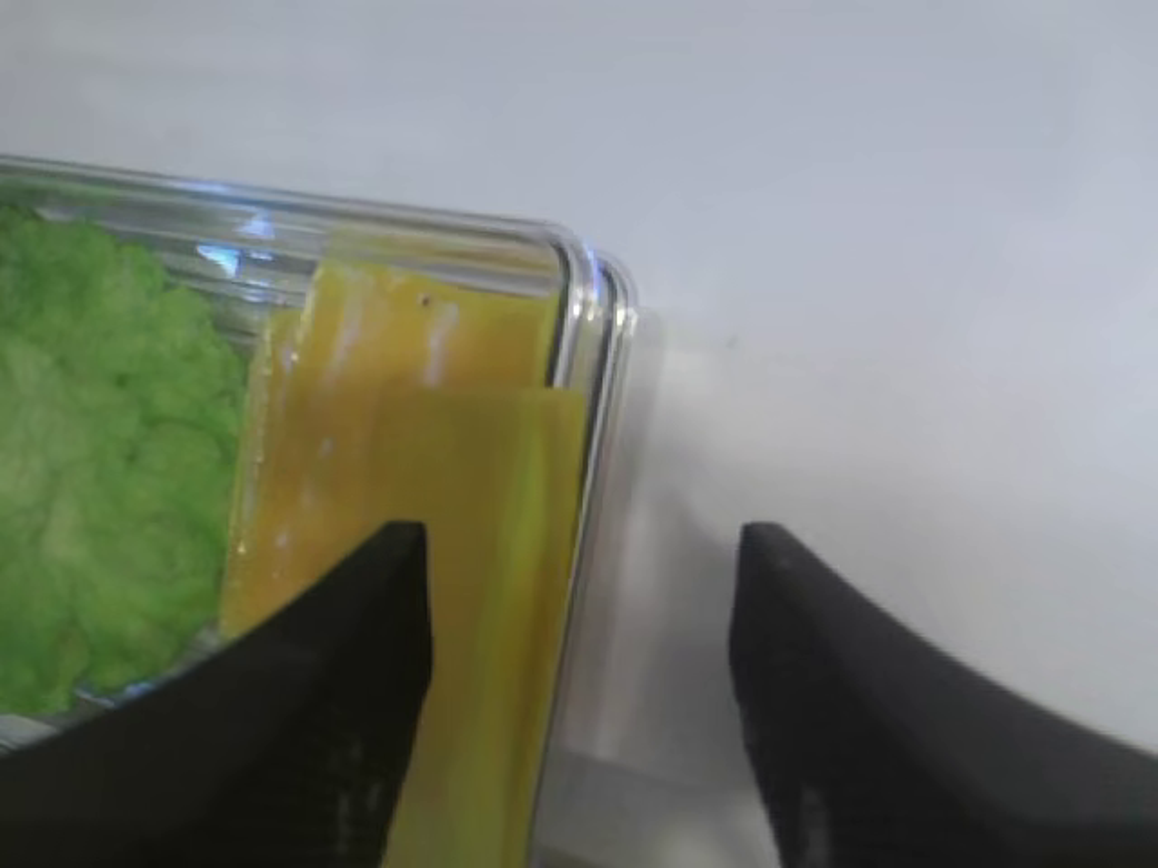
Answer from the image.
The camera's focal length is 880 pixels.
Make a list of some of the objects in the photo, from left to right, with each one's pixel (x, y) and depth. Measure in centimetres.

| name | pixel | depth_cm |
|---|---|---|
| green lettuce | [122, 400] | 21.0 |
| clear plastic container | [256, 254] | 21.5 |
| yellow cheese slice | [391, 396] | 17.4 |

